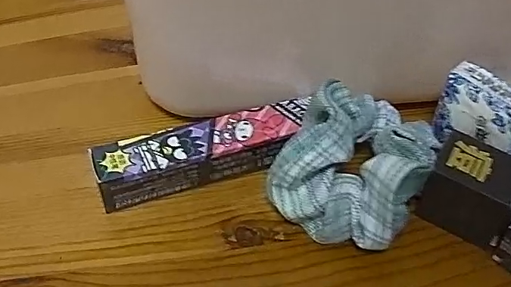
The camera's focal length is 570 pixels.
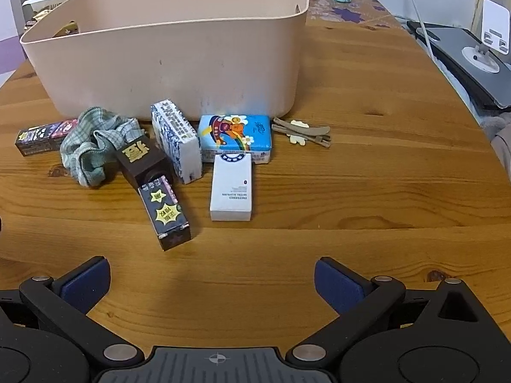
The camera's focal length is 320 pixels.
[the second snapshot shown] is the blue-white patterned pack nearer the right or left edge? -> left
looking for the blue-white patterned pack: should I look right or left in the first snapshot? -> right
